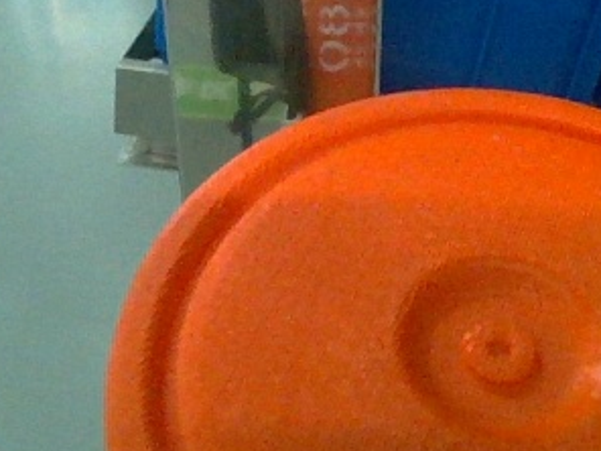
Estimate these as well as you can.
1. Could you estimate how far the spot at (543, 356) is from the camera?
6.7 centimetres
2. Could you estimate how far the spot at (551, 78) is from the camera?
83.2 centimetres
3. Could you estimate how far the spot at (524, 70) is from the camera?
82.8 centimetres
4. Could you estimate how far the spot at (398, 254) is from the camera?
6.7 centimetres
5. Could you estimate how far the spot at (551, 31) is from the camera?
80.4 centimetres
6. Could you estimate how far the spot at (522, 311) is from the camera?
6.7 centimetres
